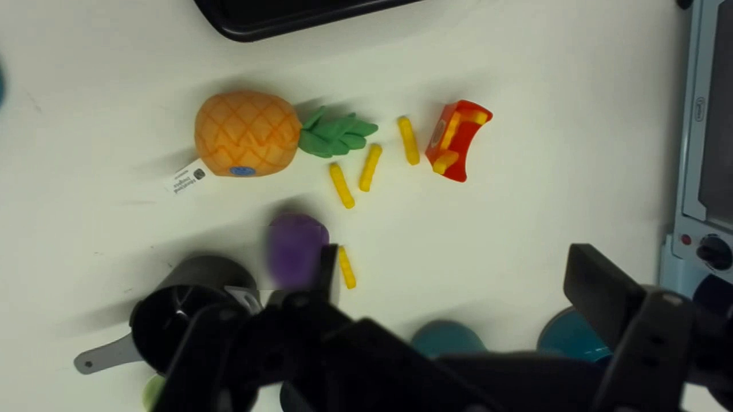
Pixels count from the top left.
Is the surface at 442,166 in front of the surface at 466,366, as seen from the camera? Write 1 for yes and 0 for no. 0
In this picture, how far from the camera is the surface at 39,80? approx. 0.412 m
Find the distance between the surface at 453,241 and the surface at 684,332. approx. 0.425 m
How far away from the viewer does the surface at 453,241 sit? approx. 0.518 m
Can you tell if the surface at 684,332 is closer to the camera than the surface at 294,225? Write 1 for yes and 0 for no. 1
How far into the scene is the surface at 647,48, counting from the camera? approx. 0.470 m
